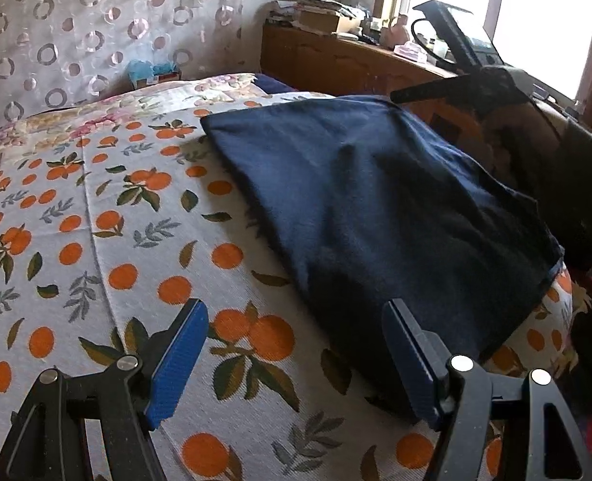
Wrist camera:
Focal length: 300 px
[request] Point to the navy shirt, then give the depth in centimeters.
[reply] (378,205), 21.6 cm
[request] which of pixel (202,122) and pixel (357,367) does the camera see from farther away
[reply] Probably pixel (202,122).
[request] depth of pixel (425,199)
I need it in centimeters.
[reply] The camera is 22.7 cm from pixel (425,199).
[request] Do you have the orange-print sheet in sight? Reply YES or NO.
[reply] YES
